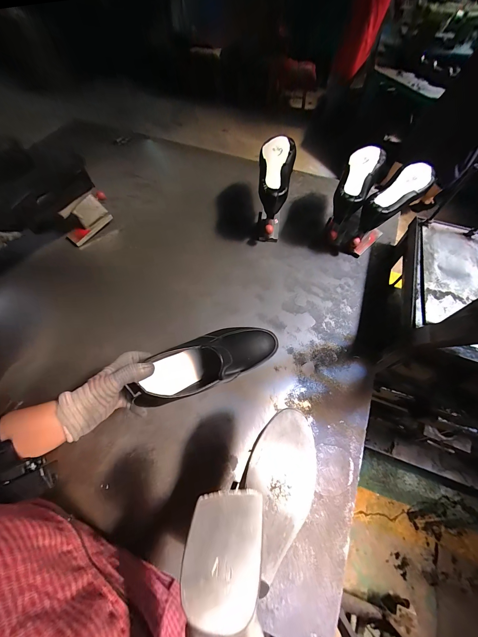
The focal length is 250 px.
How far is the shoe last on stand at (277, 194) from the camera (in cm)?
78.0
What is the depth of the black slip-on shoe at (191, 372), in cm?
44.5
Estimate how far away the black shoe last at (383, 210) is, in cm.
73.6
